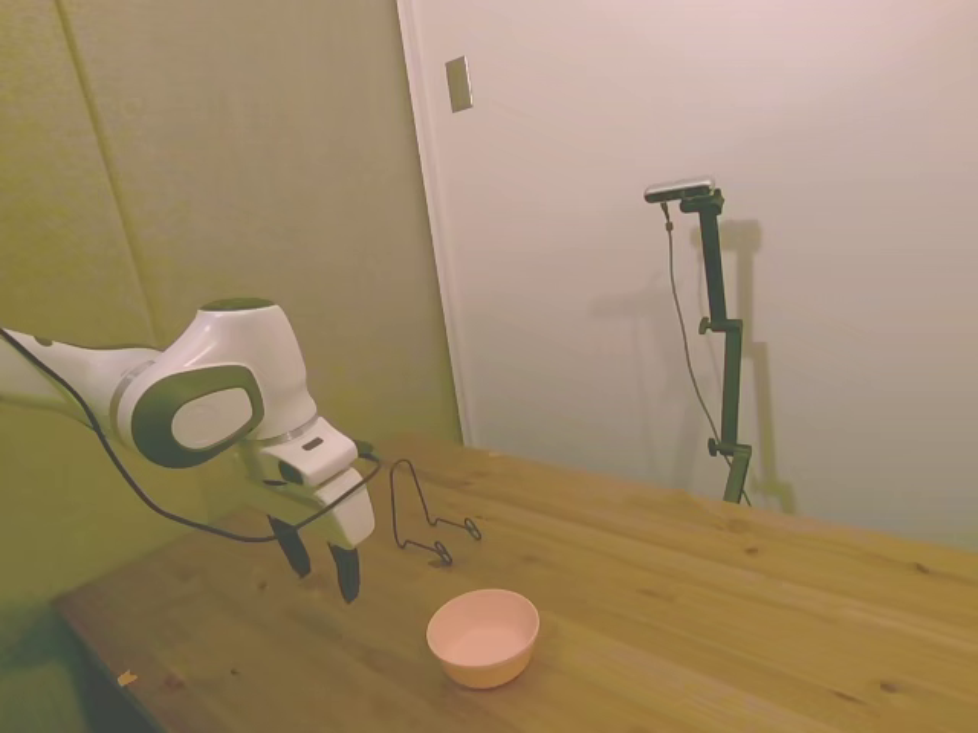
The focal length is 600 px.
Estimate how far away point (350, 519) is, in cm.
59.3
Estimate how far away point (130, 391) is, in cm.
50.7
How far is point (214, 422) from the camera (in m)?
0.519
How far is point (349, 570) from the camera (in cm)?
65.9
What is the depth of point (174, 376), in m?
0.504
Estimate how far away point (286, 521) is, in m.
0.698
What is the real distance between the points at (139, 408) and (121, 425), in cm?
3.7
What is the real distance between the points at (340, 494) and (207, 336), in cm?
19.2
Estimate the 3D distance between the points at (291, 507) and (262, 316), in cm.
21.6
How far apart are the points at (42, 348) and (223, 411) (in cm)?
16.6
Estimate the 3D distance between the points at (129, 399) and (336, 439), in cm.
18.8
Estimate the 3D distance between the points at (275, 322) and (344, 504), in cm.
18.9
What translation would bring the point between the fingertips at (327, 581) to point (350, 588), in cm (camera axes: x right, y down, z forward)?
3.5, -0.4, -3.5
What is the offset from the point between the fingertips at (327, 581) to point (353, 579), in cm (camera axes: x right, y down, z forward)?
3.9, -1.4, -3.5
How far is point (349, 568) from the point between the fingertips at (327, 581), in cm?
6.7
